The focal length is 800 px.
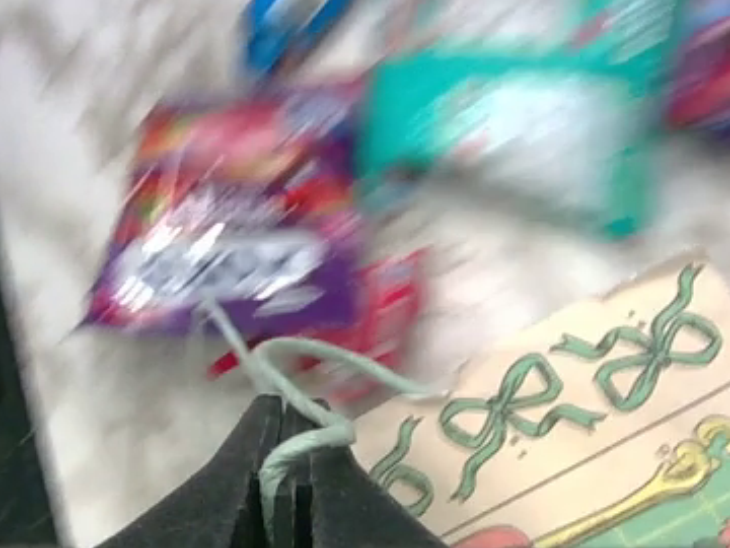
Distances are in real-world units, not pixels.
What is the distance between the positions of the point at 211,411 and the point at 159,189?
11.2 centimetres

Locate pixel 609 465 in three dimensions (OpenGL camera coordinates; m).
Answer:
(0.099, -0.078, -0.326)

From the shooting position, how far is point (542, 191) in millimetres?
366

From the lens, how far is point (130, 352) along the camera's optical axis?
0.404m

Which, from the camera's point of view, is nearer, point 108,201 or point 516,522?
point 516,522

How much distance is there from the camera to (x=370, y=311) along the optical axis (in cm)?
36.2

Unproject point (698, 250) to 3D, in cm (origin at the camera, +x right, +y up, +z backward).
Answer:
(14.7, 1.0, -36.0)

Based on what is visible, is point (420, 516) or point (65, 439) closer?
point (420, 516)

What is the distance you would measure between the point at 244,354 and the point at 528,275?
135mm

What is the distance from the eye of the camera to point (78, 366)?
408 millimetres

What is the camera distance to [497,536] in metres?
0.323

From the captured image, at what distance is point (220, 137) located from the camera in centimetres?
40.2

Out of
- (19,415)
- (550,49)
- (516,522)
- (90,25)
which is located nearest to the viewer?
(516,522)

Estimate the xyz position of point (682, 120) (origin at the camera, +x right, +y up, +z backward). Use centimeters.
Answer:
(13.7, 6.6, -35.5)

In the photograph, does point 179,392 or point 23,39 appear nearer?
point 179,392

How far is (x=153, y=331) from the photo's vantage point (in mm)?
369

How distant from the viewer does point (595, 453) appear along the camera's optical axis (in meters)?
0.329

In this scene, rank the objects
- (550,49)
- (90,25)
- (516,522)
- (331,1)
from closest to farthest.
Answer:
(516,522) → (550,49) → (331,1) → (90,25)

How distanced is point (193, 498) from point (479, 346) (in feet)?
0.918

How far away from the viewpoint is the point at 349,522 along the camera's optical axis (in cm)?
8.5

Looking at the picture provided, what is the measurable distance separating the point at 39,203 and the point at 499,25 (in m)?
0.281

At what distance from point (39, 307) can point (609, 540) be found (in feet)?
1.026

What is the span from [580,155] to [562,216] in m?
0.034
